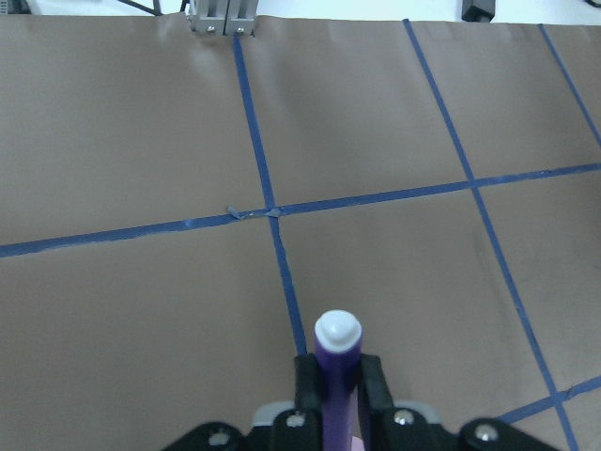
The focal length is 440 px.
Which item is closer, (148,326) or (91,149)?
(148,326)

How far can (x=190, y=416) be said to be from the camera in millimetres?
336

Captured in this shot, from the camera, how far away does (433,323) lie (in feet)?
1.388

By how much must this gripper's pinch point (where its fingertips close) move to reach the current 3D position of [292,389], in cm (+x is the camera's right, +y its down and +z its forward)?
(-2.1, 7.8, 20.4)

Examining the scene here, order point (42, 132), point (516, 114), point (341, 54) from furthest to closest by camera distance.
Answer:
point (516, 114)
point (341, 54)
point (42, 132)

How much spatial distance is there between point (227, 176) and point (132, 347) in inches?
6.81

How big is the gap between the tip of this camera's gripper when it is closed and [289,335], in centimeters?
22.4

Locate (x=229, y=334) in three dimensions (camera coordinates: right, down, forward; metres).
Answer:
(-0.062, 0.091, 0.366)

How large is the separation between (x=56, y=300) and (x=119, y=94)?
199 millimetres

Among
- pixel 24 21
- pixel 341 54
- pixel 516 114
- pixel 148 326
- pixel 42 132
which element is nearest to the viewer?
pixel 148 326

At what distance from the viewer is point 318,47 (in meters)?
0.506

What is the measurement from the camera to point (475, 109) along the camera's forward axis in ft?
1.781

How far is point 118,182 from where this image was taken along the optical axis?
1.266 feet

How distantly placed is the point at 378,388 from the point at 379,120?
407mm

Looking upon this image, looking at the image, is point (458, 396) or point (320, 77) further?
point (320, 77)

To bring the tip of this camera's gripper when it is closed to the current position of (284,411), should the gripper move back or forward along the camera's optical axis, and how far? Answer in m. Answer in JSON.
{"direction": "back", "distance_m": 0.045}

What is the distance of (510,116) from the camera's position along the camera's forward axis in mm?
556

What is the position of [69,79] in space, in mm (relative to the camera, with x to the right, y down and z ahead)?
(-219, -138, 406)

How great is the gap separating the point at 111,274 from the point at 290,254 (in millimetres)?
155

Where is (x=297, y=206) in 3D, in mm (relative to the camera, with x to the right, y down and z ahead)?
(-6, -21, 427)

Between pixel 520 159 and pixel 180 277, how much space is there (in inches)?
16.72

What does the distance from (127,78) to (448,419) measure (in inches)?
17.33

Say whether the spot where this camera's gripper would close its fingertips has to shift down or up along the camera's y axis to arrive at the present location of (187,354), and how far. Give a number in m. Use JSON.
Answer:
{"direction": "down", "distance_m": 0.045}

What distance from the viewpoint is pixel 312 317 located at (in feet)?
1.285

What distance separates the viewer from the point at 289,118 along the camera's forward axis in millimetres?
460

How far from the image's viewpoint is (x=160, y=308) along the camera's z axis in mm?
358

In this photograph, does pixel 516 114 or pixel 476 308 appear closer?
pixel 476 308
